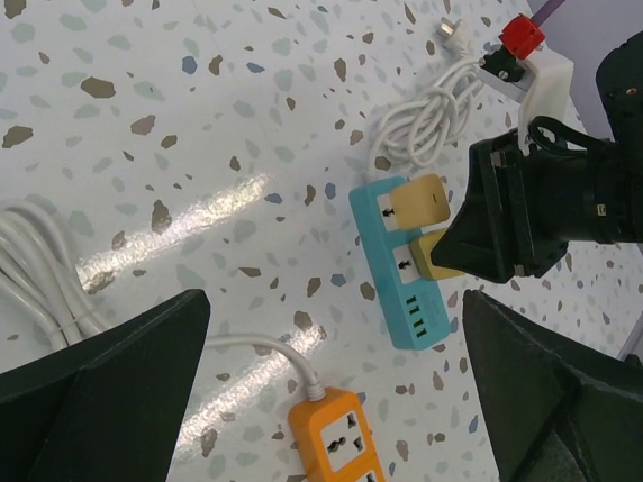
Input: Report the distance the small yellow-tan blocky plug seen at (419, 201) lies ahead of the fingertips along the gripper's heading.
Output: About 7.2 inches along the axis.
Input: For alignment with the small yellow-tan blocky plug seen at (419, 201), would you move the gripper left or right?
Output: I'm going with right.
